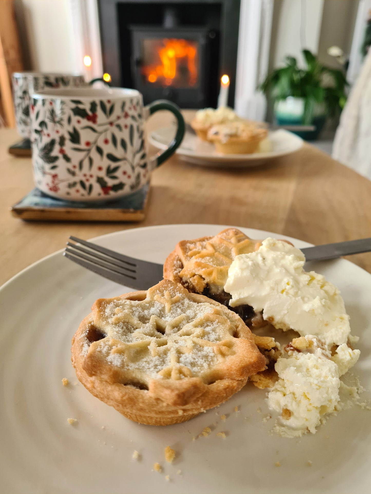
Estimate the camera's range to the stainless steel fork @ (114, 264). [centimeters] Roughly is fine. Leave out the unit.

33

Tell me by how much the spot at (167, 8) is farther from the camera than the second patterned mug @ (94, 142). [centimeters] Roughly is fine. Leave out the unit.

99

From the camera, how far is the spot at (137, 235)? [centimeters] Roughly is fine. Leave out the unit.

36

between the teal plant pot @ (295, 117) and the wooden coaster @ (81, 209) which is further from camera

teal plant pot

